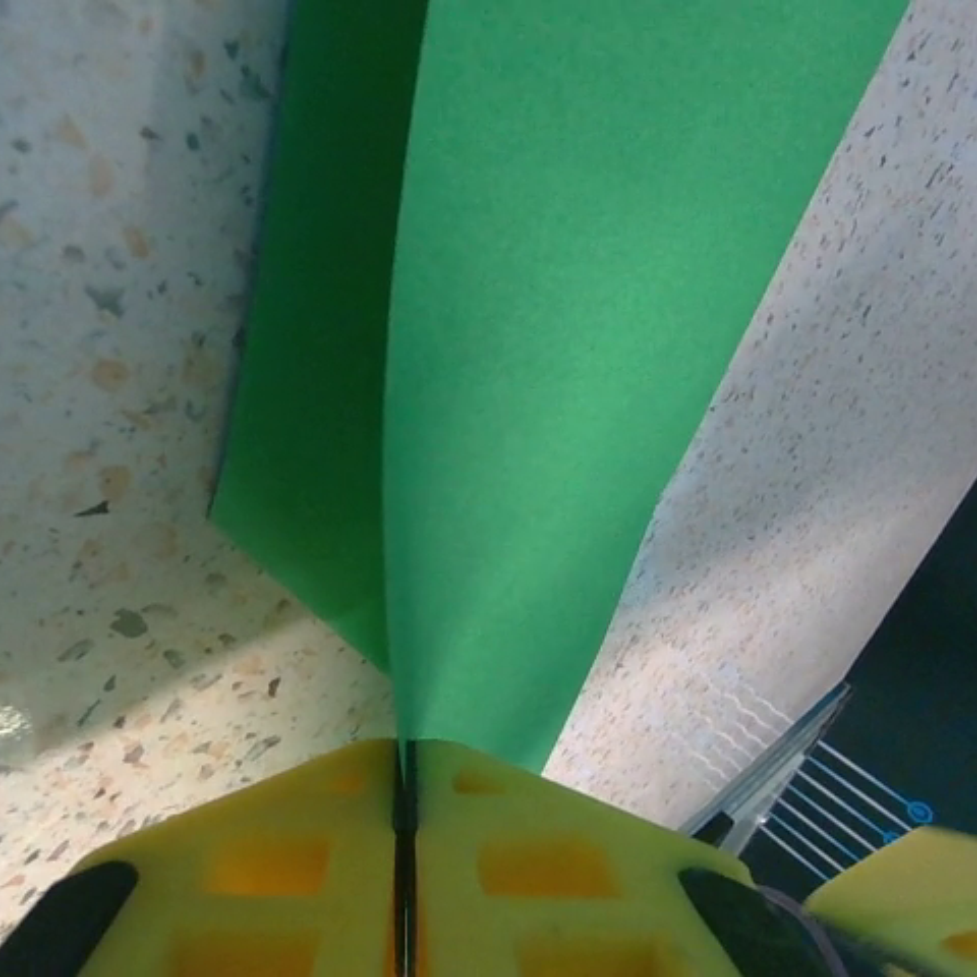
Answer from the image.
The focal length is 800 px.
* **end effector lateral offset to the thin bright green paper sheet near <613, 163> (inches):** right: 1.0
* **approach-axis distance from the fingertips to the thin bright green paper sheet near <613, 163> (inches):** 1.3
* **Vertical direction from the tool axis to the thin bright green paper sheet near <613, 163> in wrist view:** up
